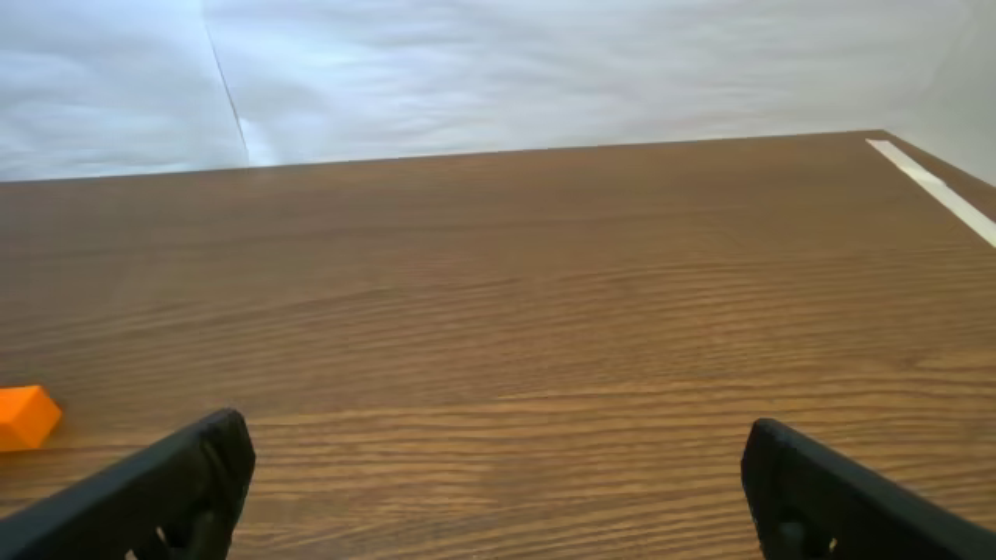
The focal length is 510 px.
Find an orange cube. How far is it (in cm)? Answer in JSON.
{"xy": [24, 419], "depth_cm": 29.1}
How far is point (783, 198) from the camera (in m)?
0.52
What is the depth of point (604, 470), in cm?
27.7
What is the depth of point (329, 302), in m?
0.40
